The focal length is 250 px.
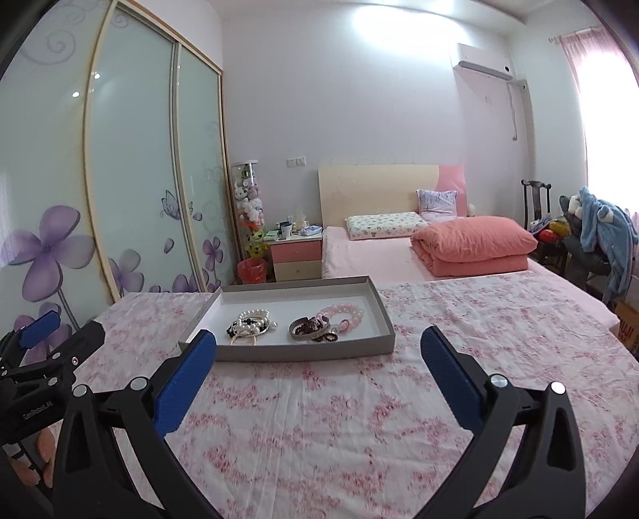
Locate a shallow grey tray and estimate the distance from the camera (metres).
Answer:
[304, 353], 0.318 metres

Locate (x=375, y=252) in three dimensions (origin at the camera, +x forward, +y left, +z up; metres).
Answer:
(1.599, -0.370, 0.045)

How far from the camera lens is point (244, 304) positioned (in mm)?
494

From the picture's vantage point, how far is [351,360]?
32.0 centimetres

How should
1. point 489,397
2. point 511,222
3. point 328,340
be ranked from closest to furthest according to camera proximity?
point 489,397 → point 328,340 → point 511,222

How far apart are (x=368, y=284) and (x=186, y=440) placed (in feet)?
1.386

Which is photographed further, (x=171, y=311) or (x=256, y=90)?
(x=256, y=90)

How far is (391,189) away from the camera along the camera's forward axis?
2.170 m

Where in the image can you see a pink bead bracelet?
(346,315)

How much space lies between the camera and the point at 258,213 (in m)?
2.175

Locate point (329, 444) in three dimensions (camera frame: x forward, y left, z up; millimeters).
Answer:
(197, -10, -187)

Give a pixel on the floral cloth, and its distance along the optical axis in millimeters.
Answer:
(360, 419), 224 millimeters

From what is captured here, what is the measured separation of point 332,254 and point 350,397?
1.410m

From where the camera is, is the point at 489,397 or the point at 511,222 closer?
the point at 489,397

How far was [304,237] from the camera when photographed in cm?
207.4

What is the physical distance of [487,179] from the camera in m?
2.154

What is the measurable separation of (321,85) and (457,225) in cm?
180.3

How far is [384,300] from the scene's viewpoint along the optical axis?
0.469m

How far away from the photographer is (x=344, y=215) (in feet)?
7.407

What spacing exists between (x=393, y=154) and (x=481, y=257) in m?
1.462
